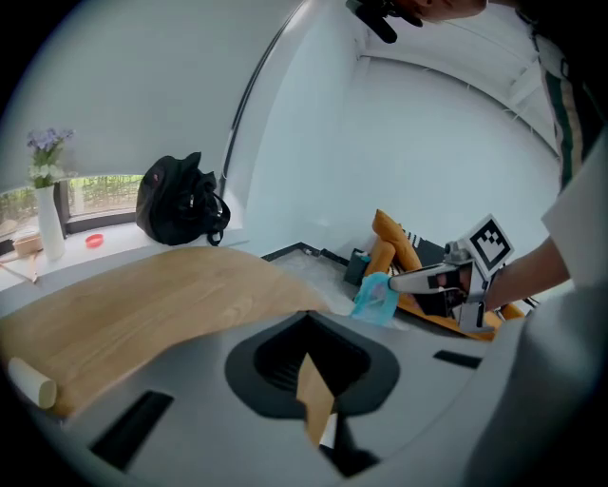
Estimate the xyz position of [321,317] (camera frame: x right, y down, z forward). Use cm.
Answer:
(1.2, 5.3, 9.4)

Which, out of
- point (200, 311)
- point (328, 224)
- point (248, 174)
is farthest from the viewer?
point (328, 224)

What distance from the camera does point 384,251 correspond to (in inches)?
35.21

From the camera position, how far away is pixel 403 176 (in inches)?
48.71

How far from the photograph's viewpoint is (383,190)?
4.434 feet

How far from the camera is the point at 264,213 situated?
95.7 centimetres

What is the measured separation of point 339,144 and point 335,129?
164 mm

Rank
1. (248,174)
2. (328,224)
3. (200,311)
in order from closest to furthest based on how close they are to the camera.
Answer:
(200,311)
(248,174)
(328,224)

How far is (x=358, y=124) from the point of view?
1271mm

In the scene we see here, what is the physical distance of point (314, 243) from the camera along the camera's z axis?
169.4 cm

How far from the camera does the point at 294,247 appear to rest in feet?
5.49

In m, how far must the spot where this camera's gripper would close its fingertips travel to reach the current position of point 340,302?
1.05

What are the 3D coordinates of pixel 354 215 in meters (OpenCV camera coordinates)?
(0.557, -0.298, 1.526)

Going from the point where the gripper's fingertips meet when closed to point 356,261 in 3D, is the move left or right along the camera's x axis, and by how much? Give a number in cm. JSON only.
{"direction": "right", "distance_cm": 47.7}

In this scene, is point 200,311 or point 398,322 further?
point 398,322

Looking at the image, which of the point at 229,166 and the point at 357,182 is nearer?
the point at 229,166

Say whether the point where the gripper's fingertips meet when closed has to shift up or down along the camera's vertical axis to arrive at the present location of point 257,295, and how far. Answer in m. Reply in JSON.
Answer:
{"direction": "down", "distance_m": 0.064}

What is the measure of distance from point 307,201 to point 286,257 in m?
0.62

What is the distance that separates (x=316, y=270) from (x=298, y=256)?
29.1cm

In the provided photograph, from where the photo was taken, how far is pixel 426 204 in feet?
3.93

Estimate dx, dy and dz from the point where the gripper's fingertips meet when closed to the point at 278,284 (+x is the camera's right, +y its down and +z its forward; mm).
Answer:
(-73, 54, 242)

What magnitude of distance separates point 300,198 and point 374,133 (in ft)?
3.61

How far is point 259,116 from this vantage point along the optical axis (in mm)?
633

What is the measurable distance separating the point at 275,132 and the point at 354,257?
1174 millimetres

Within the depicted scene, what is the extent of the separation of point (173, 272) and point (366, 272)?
1.19 metres

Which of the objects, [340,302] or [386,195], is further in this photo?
[386,195]

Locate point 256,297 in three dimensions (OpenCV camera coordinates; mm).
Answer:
(-103, 119, 291)
